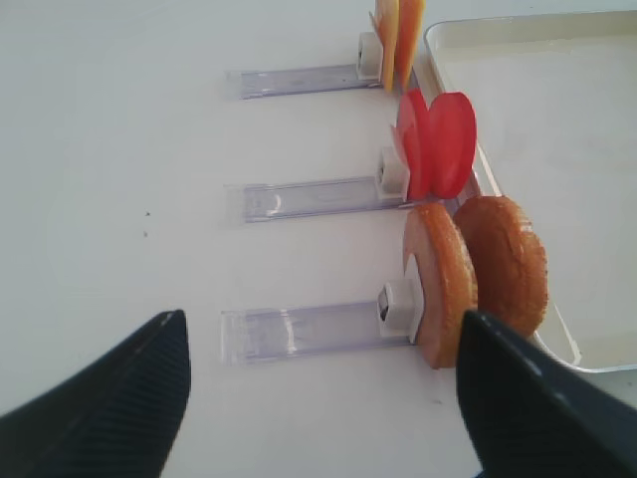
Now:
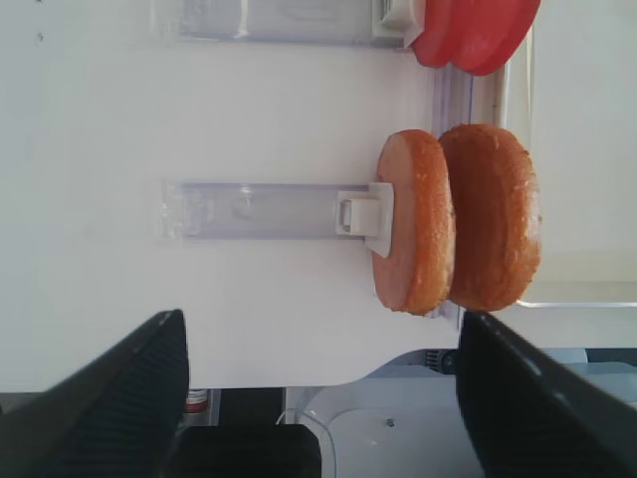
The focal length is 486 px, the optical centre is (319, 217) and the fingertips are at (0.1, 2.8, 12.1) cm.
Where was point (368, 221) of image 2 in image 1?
[403, 295]
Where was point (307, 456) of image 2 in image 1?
out of view
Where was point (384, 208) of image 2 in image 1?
[414, 282]
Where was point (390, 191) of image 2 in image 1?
[414, 262]
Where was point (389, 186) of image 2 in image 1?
[412, 258]
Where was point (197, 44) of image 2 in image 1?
[257, 226]
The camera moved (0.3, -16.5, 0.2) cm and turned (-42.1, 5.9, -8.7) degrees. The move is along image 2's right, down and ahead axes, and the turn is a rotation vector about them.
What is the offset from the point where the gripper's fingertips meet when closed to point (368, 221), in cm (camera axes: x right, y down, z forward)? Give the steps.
In image 1: (403, 295)
Lens distortion: small
With the camera's turn undone = (403, 295) rotated by (42.1, -5.9, 8.7) degrees = (376, -85)
Parallax in y = -85 - 221 = -306 px
Pixels from centre = -85 - 217 = -302 px
Depth = (focal length * move down - pixels from centre * move ahead) / parallax = (486 * (-16.5) - (-302) * 0.2) / (-306) = (-8019 - (-60.4)) / (-306) = -7958.6 / (-306) = 26.0 cm
Right of the camera = (x - centre x) * depth / focal length = (368 - 319) * 26.0 / 486 = 2.6 cm
Down from the camera = (y - centre y) * depth / focal length = (221 - 217) * 26.0 / 486 = 0.2 cm
From the fingertips = (right, down, depth) - fingertips = (2.6, 0.2, 26.0) - (0.1, 2.8, 12.1) = (2.5, -2.6, 13.9) cm
Would closing now pinch that exact spot? no
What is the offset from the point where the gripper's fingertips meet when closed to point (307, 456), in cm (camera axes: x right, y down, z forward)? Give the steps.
In image 1: out of view, so can't triangulate
Estimated depth ≈ 30.3 cm
Right of the camera = (x - centre x) * depth / focal length = (307 - 319) * 30.3 / 486 = -0.7 cm
Down from the camera = (y - centre y) * depth / focal length = (456 - 217) * 30.3 / 486 = 14.9 cm
From the fingertips = (right, down, depth) - fingertips = (-0.7, 14.9, 30.3) - (0.1, 2.8, 12.1) = (-0.8, 12.1, 18.2) cm
Would closing now pinch that exact spot? no
